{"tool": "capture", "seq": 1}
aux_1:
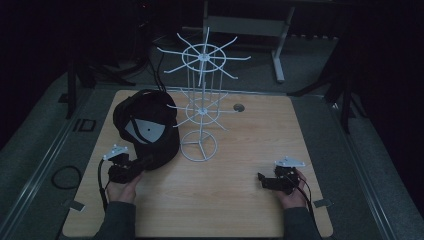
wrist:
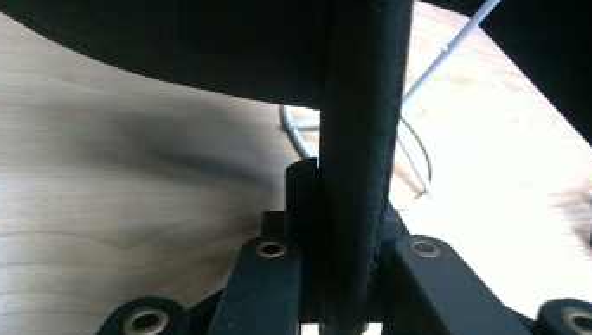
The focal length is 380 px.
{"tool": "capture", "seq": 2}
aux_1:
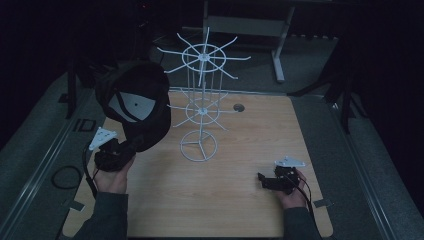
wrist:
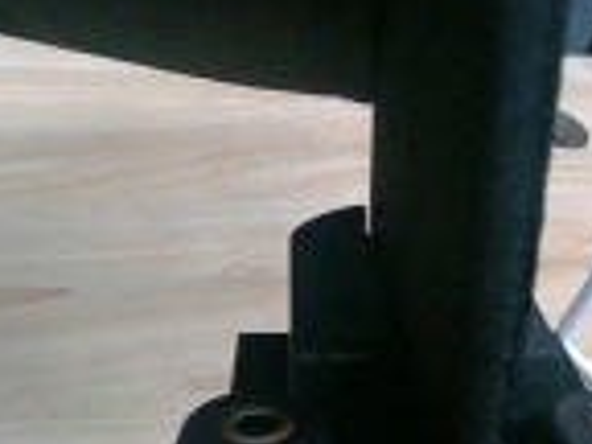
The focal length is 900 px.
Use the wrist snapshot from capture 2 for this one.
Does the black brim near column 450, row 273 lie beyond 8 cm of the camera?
no
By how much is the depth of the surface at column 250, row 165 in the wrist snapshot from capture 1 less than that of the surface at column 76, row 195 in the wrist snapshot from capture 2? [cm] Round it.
16 cm
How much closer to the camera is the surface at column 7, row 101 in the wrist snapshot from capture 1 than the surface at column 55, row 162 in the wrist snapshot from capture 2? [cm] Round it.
22 cm
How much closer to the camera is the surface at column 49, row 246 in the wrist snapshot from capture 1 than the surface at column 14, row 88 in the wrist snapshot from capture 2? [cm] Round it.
29 cm
